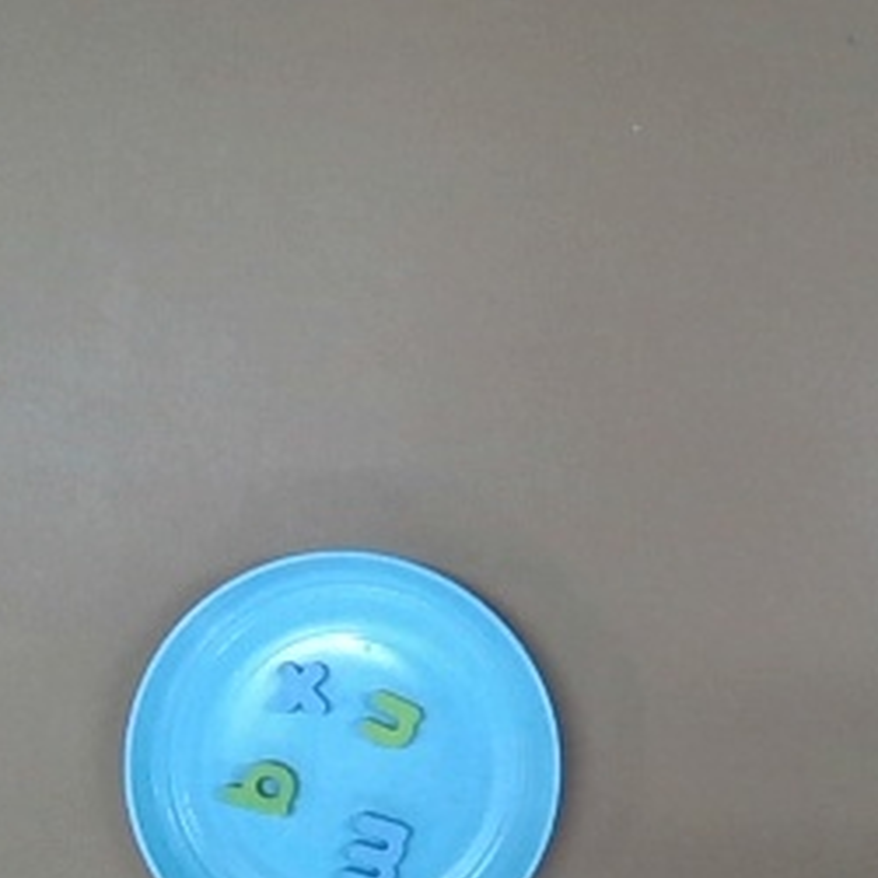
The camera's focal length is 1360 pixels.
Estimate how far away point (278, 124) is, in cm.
64.0
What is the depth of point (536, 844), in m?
0.623
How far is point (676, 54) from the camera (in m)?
0.643
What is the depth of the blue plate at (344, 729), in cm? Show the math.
Physical span ≈ 19.8 cm
Edges: (127, 767), (557, 767)
Apparent span = 557 - 127 = 430 px
Distance = focal length × physical span / apparent span = 1360 × 19.8 / 430 = 62.6 cm
